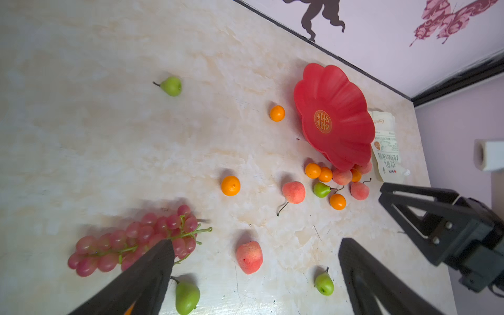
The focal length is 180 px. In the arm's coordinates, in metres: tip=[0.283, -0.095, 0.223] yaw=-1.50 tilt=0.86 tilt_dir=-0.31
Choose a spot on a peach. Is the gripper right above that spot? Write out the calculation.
Peach: at (249, 253)
Spot straight below the gripper: (199, 225)
Offset right in the image ≈ 0.074 m
Offset up in the image ≈ -0.036 m
Image right, in the arm's axes = (cos(yaw), sin(yaw)) = (cos(-1.50), sin(-1.50)) = (0.071, -0.997)
Image up, in the arm's axes = (-sin(yaw), cos(yaw)) = (0.997, 0.071)
Move = offset right × image right + offset up × image up = 0.074 × (0.071, -0.997) + (-0.036) × (0.997, 0.071) = (-0.031, -0.076) m
New position = tip + move = (0.283, -0.095) + (-0.031, -0.076) = (0.252, -0.171) m
Length of the move = √((-0.031)² + (-0.076)²) = 0.082 m
Lined up (within 0.02 m)? 0.082 ≥ 0.02, so no
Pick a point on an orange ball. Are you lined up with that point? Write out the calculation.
Orange ball: at (230, 186)
Spot straight below the gripper: (199, 225)
Offset right in the image ≈ 0.040 m
Offset up in the image ≈ 0.057 m
Image right, in the arm's axes = (cos(yaw), sin(yaw)) = (cos(-1.50), sin(-1.50)) = (0.071, -0.997)
Image up, in the arm's axes = (-sin(yaw), cos(yaw)) = (0.997, 0.071)
Move = offset right × image right + offset up × image up = 0.040 × (0.071, -0.997) + 0.057 × (0.997, 0.071) = (0.060, -0.036) m
New position = tip + move = (0.283, -0.095) + (0.060, -0.036) = (0.343, -0.131) m
Length of the move = √(0.060² + (-0.036)²) = 0.070 m
Lined up (within 0.02 m)? 0.070 ≥ 0.02, so no
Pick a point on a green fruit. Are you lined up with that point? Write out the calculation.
Green fruit: at (324, 284)
Spot straight below the gripper: (199, 225)
Offset right in the image ≈ 0.229 m
Offset up in the image ≈ -0.099 m
Image right, in the arm's axes = (cos(yaw), sin(yaw)) = (cos(-1.50), sin(-1.50)) = (0.071, -0.997)
Image up, in the arm's axes = (-sin(yaw), cos(yaw)) = (0.997, 0.071)
Move = offset right × image right + offset up × image up = 0.229 × (0.071, -0.997) + (-0.099) × (0.997, 0.071) = (-0.082, -0.235) m
New position = tip + move = (0.283, -0.095) + (-0.082, -0.235) = (0.201, -0.330) m
Length of the move = √((-0.082)² + (-0.235)²) = 0.249 m
Lined up (within 0.02 m)? 0.249 ≥ 0.02, so no
